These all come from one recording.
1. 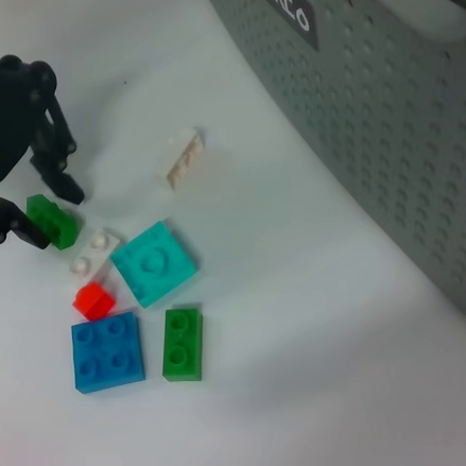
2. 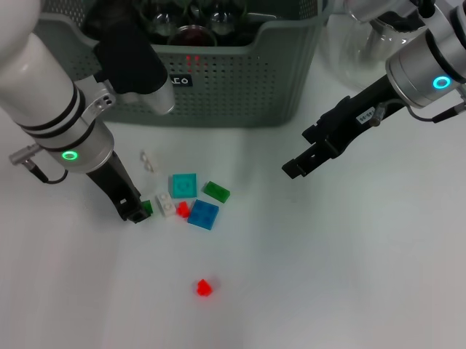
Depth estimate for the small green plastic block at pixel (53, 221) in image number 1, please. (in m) 0.336 m
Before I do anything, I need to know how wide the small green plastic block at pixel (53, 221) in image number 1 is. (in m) 0.016 m
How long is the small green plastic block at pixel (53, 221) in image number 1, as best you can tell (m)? 0.035 m
